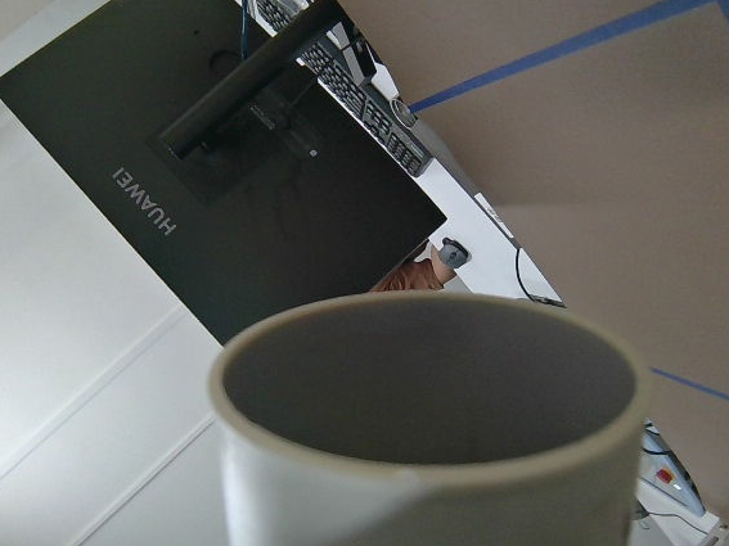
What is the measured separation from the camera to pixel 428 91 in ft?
2.027

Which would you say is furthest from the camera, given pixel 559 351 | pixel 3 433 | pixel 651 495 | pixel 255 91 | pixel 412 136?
pixel 3 433

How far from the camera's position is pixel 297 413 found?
14.2cm

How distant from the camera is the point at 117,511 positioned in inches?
97.89

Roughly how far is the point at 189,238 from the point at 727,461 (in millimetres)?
711

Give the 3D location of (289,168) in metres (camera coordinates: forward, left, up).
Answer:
(0.754, 0.094, 0.131)

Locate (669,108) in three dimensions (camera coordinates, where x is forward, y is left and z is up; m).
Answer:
(0.374, -0.193, 0.104)

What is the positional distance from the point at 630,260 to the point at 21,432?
2.517m

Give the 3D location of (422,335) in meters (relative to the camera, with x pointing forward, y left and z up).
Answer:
(0.147, -0.014, -0.016)

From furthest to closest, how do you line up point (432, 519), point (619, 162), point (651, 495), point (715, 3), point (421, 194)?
point (651, 495) → point (421, 194) → point (619, 162) → point (715, 3) → point (432, 519)

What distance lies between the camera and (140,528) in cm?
251.2

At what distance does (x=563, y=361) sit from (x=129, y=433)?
2637 mm

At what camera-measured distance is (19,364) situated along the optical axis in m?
2.352

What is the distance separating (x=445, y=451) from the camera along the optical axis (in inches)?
5.96

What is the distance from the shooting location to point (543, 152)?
1.748 feet

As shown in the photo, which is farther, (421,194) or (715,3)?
(421,194)

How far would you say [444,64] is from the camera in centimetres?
55.2

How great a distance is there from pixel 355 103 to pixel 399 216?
0.379 metres

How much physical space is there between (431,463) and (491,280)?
116.5 centimetres

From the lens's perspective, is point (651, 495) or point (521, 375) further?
point (651, 495)

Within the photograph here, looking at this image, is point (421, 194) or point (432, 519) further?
point (421, 194)

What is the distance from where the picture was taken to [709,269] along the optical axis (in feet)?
1.522

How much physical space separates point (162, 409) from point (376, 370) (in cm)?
256.6
